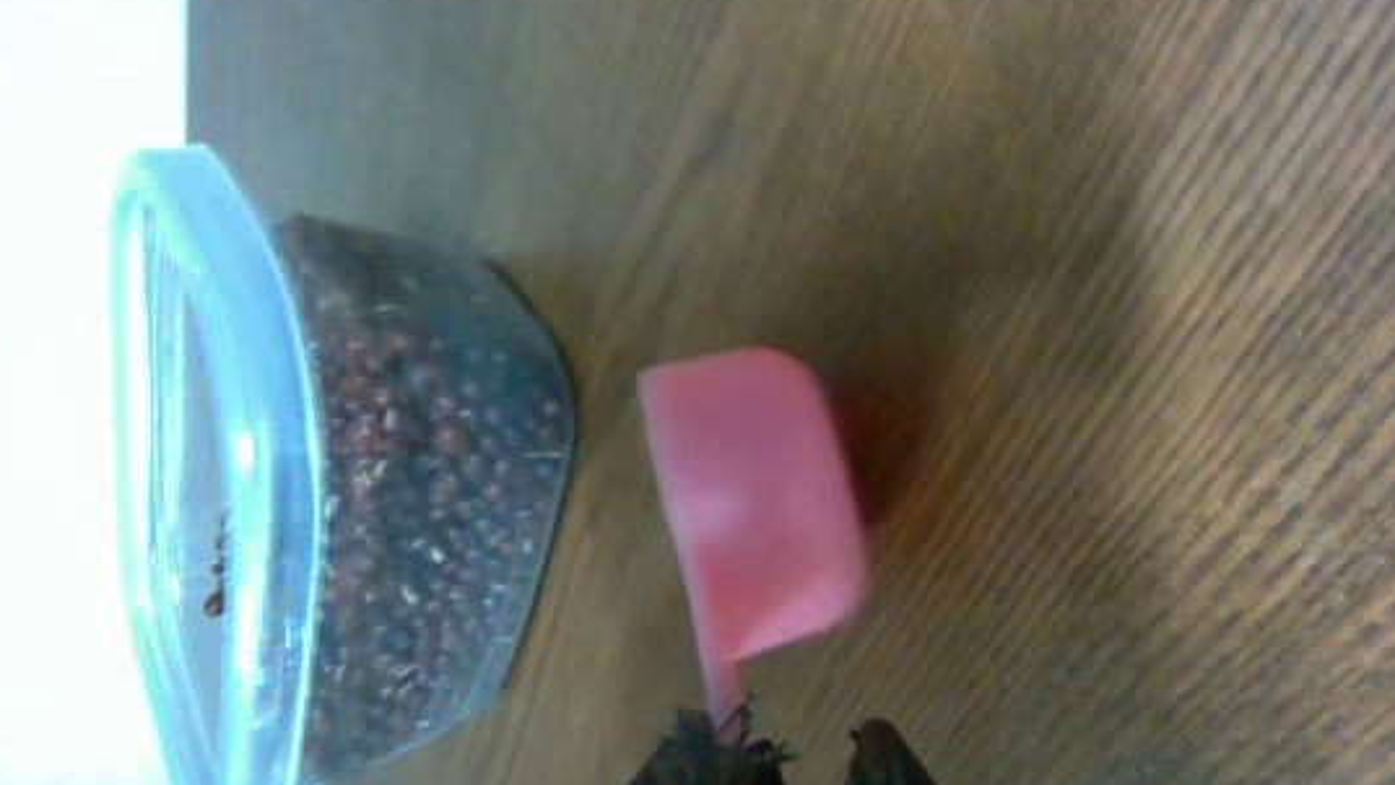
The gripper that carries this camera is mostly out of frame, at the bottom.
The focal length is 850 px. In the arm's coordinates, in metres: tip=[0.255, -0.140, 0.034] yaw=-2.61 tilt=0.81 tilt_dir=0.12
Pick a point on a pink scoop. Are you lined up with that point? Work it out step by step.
Pink scoop: pixel (806, 557)
Where the gripper would land if it went straight down: (1008, 651)
Offset right in the picture ≈ -0.021 m
Offset up in the picture ≈ 0.014 m
Picture right, in the arm's axes = (cos(yaw), sin(yaw)) = (cos(-2.61), sin(-2.61)) = (-0.862, -0.507)
Picture up, in the arm's axes = (-sin(yaw), cos(yaw)) = (0.507, -0.862)
Move = offset right * picture right + offset up * picture up = -0.021 * (-0.862, -0.507) + 0.014 * (0.507, -0.862) = (0.025, -0.001) m
Target = tip + move = (0.255, -0.140) + (0.025, -0.001) = (0.280, -0.141) m
Distance to move = sqrt(0.025^2 + (-0.001)^2) = 0.025 m
Lined up (within 0.02 m)? 0.025 >= 0.02, so no
